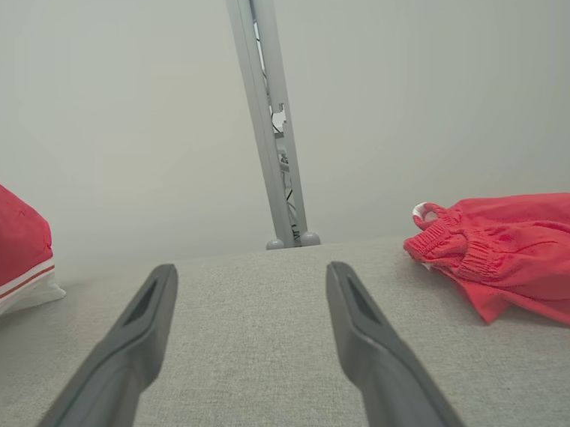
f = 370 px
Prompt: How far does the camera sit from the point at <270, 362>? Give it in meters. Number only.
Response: 0.273

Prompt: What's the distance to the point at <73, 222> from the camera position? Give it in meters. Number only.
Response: 0.781

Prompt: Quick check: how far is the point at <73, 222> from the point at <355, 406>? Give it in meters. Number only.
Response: 0.758

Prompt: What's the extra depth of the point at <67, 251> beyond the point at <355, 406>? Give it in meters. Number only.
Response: 0.583

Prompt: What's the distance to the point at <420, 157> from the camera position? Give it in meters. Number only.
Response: 0.692

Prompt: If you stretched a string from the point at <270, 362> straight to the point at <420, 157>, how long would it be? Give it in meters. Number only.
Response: 0.531

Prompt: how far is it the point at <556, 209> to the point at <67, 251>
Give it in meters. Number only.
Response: 0.882

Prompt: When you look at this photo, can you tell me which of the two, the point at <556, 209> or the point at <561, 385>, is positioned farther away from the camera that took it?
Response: point at <556, 209>

